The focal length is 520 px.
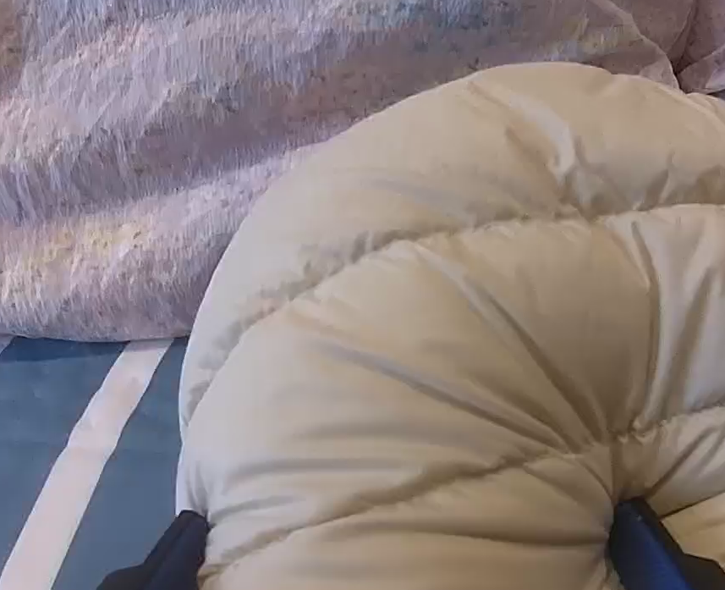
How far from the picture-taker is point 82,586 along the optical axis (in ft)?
0.456

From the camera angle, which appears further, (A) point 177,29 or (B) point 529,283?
(A) point 177,29

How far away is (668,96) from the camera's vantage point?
0.111 meters

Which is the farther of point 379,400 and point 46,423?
point 46,423

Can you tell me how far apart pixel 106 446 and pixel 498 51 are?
23.9 centimetres

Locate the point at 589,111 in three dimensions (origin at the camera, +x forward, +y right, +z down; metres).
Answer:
(0.105, 0.049, -0.043)

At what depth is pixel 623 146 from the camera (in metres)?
0.098

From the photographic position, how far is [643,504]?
0.092 metres

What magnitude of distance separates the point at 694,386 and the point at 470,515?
57 mm

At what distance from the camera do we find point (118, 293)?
0.234m

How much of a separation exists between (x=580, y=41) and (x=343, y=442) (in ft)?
0.700

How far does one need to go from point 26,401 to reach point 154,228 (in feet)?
0.368

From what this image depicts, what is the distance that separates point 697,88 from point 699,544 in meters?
0.256

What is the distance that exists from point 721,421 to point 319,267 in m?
0.092

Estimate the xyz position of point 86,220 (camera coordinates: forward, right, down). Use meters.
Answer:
(0.246, -0.145, -0.044)

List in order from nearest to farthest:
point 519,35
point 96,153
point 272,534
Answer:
point 272,534, point 519,35, point 96,153

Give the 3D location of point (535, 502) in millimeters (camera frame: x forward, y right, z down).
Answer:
(82, 30, 36)

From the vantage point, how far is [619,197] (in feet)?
0.324

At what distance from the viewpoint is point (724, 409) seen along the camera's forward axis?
0.300ft

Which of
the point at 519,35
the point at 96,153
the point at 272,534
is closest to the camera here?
the point at 272,534

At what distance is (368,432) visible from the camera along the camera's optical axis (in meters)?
0.084

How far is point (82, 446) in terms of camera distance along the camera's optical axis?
0.197 m

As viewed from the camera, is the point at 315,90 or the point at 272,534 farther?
the point at 315,90
